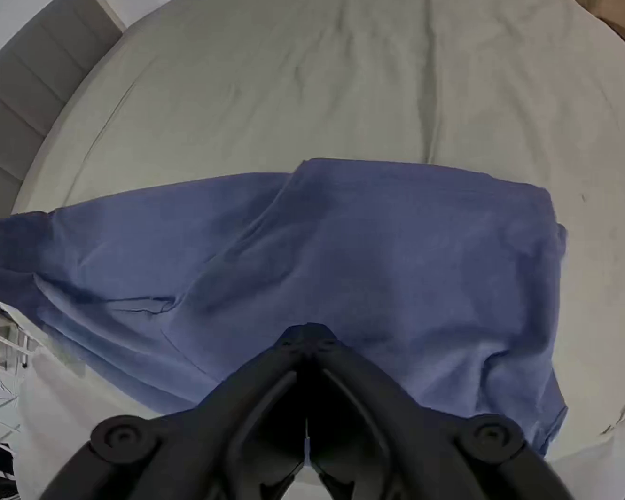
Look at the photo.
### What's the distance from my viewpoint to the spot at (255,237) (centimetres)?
17 centimetres or so.

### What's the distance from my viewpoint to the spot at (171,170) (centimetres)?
23 centimetres or so.

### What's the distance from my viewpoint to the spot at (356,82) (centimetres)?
21 centimetres or so.

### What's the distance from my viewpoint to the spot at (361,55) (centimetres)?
22 centimetres or so.

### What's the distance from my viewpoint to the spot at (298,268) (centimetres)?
16 centimetres or so.

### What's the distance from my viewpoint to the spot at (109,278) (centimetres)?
20 centimetres or so.

